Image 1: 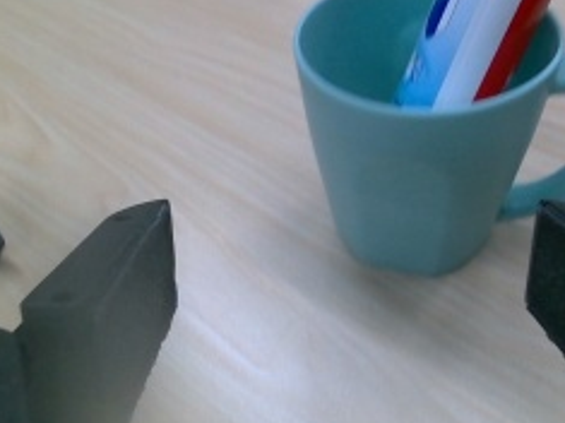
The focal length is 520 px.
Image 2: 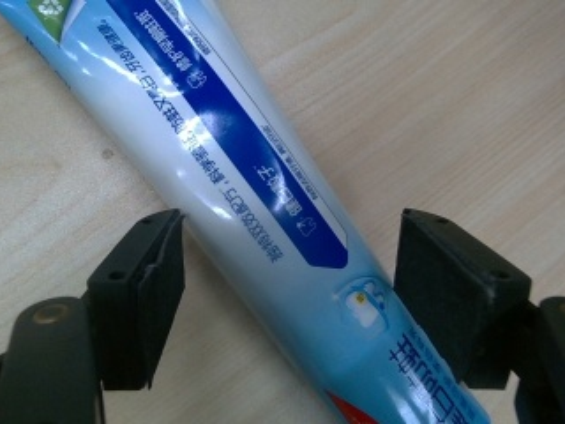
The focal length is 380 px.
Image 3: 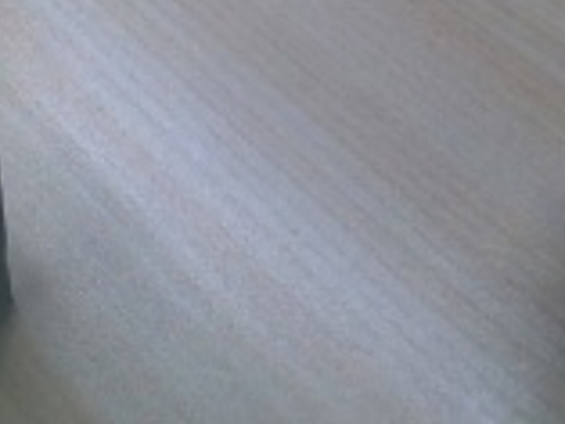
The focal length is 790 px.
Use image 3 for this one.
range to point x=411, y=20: 12.3 centimetres
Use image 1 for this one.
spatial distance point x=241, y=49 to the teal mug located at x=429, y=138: 23.6 centimetres
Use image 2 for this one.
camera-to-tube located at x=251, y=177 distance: 9.7 centimetres
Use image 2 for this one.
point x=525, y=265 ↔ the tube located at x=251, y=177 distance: 12.4 centimetres
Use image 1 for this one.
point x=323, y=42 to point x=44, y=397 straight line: 16.4 centimetres
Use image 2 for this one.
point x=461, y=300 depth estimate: 7.4 centimetres
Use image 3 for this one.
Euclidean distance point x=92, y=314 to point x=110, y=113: 3.0 centimetres
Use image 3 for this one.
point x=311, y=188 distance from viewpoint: 11.1 centimetres
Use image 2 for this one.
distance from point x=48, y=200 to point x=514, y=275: 11.8 centimetres
